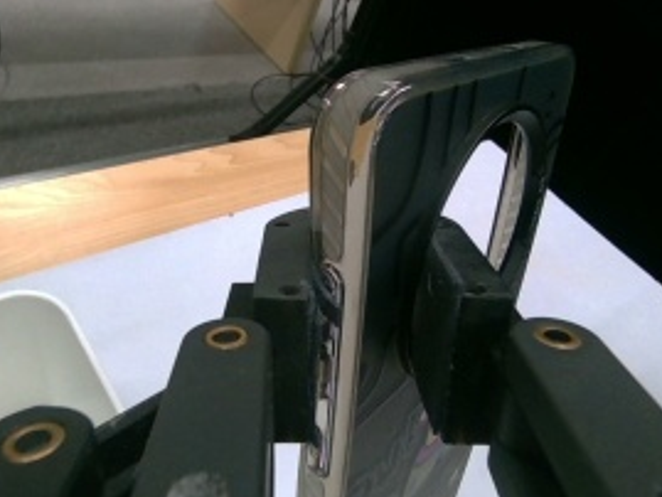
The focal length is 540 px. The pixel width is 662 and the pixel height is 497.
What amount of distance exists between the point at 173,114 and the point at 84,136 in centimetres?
29.3

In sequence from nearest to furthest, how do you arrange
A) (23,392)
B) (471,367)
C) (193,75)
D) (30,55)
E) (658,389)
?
1. (471,367)
2. (23,392)
3. (658,389)
4. (30,55)
5. (193,75)

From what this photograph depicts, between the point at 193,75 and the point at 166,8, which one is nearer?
the point at 193,75

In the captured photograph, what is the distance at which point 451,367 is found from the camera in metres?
0.082

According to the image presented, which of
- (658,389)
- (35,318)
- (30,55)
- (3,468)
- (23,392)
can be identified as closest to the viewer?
(3,468)

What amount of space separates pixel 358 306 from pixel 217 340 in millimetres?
23

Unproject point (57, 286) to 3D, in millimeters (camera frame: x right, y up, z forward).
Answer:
(-181, -25, 344)

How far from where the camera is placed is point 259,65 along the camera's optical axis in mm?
2029

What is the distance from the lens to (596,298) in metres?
0.537

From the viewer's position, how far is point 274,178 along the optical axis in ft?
1.737

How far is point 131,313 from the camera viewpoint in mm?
350

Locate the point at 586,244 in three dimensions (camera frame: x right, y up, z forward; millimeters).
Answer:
(280, 4, 599)

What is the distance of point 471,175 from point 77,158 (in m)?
1.136

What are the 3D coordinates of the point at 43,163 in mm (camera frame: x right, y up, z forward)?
(-736, 217, 1323)

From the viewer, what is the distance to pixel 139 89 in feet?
5.478

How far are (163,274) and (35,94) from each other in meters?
1.403

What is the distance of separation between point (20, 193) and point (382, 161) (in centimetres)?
41.8

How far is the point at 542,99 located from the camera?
10.1 centimetres

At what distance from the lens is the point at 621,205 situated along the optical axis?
117.0cm

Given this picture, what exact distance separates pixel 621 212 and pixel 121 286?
44.11 inches

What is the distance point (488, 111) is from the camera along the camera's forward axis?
9.0 centimetres

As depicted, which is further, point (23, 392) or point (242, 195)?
point (242, 195)

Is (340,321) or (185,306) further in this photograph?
(185,306)
